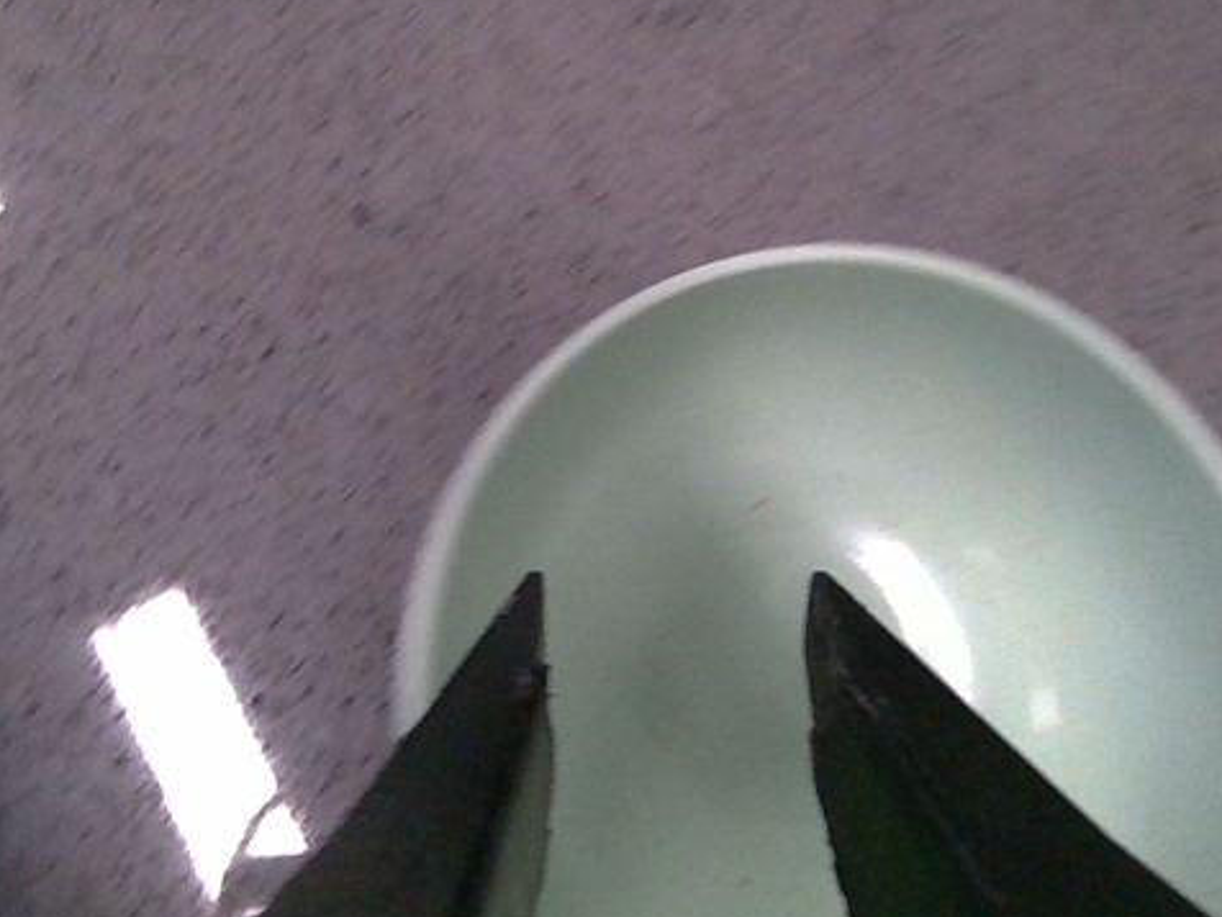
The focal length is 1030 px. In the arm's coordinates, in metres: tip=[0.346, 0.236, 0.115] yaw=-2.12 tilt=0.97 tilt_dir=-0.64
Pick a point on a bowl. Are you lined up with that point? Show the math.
Bowl: pixel (897, 422)
Going straight down, the gripper lands at: (526, 721)
Gap right in the image ≈ 0.065 m
Gap up in the image ≈ 0.053 m
Image right, in the arm's axes = (cos(yaw), sin(yaw)) = (cos(-2.12), sin(-2.12)) = (-0.522, -0.853)
Image up, in the arm's axes = (-sin(yaw), cos(yaw)) = (0.853, -0.522)
Move = gap right × image right + gap up × image up = 0.065 × (-0.522, -0.853) + 0.053 × (0.853, -0.522) = (0.011, -0.083) m
Goal = tip + move = (0.346, 0.236) + (0.011, -0.083) = (0.357, 0.153) m
Distance to move = √(0.011² + (-0.083)²) = 0.084 m
Lined up (within 0.02 m)? 0.084 ≥ 0.02, so no
